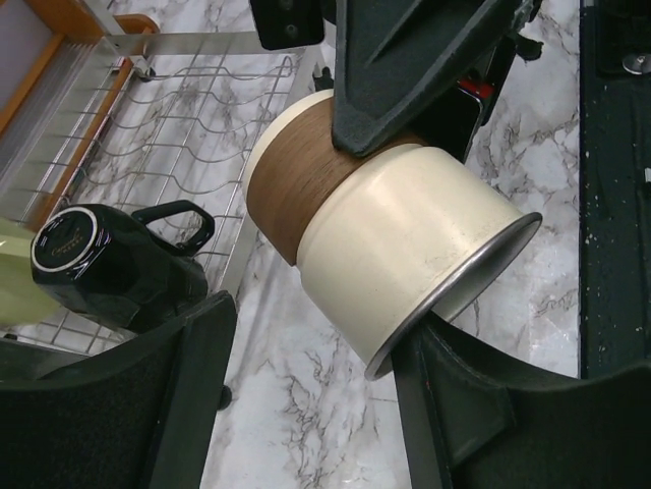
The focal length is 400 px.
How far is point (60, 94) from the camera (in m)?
0.585
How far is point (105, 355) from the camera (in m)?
0.086
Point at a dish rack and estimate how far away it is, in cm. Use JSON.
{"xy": [175, 138], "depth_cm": 50.0}
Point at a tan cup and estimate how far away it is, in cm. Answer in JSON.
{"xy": [394, 234], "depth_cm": 11.2}
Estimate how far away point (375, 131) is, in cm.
11.7
